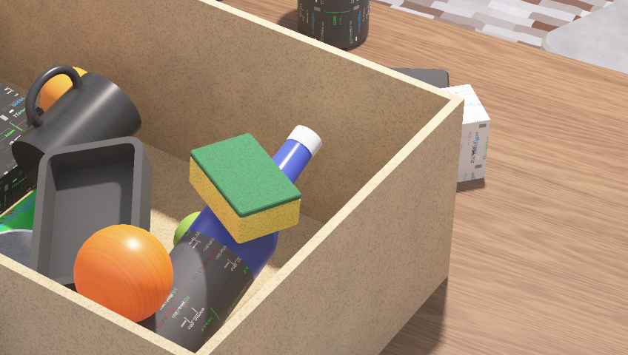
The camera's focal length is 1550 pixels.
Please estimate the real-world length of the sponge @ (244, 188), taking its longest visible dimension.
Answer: 0.10m
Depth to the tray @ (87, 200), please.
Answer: 1.44m
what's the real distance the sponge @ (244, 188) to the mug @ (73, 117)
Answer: 0.24m
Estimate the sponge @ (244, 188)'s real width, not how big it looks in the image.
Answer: 0.07m
